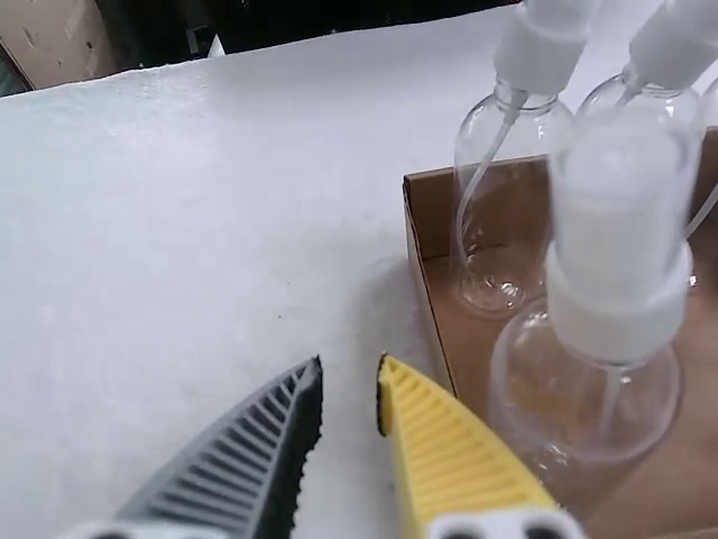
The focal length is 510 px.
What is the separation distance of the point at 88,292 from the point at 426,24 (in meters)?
0.321

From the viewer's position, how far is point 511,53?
0.175 m

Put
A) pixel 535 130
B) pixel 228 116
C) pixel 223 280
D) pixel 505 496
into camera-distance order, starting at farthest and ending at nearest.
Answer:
pixel 228 116 → pixel 223 280 → pixel 535 130 → pixel 505 496

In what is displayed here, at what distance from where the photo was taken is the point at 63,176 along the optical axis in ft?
1.073

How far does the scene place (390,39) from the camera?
0.399 metres

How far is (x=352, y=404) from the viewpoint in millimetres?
207

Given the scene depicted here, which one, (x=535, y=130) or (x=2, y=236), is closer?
(x=535, y=130)

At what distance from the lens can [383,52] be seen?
0.390 metres

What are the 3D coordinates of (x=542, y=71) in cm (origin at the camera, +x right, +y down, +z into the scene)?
(6.2, -6.6, 17.2)

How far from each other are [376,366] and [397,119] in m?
0.183

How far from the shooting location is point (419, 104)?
342 mm

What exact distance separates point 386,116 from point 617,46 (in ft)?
0.580

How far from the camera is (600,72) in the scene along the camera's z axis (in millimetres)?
344

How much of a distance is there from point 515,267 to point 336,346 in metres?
0.091

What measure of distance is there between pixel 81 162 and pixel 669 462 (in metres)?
0.361

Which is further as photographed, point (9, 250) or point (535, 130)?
point (9, 250)

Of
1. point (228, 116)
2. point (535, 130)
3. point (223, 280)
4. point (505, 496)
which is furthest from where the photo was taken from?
point (228, 116)

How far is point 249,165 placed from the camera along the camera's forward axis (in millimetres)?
317

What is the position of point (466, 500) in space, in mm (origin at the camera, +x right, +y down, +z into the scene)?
(18, 39, 85)

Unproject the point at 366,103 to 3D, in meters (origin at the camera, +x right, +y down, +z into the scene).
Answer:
(0.004, -0.113, 0.349)

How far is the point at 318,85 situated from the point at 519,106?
21.7 cm

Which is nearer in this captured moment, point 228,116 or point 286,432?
point 286,432

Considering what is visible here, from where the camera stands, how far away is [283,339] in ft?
0.758
